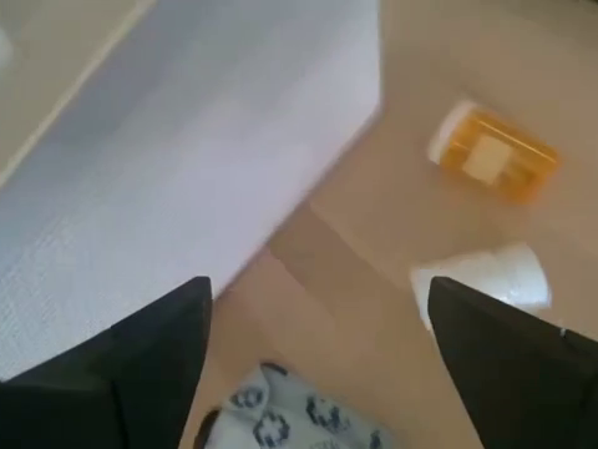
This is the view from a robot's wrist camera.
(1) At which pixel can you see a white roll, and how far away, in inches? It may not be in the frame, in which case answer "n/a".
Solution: 486,277, 9 in
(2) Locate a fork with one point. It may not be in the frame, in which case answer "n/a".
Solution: n/a
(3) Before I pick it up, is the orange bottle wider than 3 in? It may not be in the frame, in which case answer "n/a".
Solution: Nope
